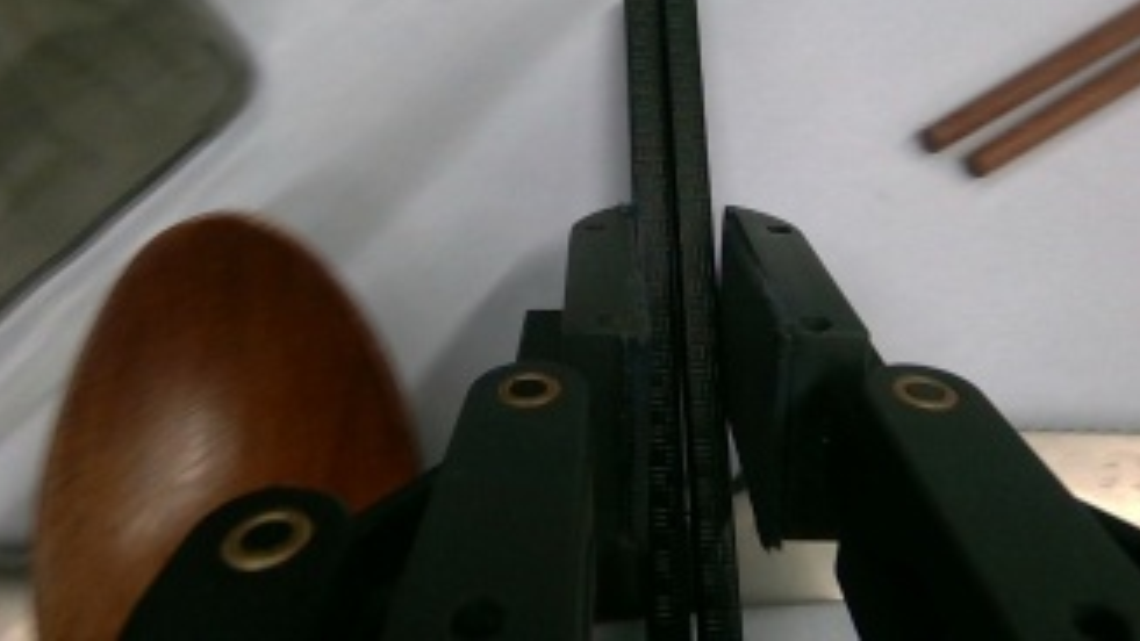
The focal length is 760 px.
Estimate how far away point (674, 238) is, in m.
0.098
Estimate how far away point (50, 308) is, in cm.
11.1
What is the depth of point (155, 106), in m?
0.109
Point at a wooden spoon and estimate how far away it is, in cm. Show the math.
Position in the image: (235, 398)
Edges: (42, 485), (360, 320)
Size in the image = √((360 − 42)² + (485 − 320)²) = 358 px
Actual size ≈ 3.9 cm
Distance from the camera = focal length × actual size / size in the image = 760 × 3.9 / 358 = 8.3 cm
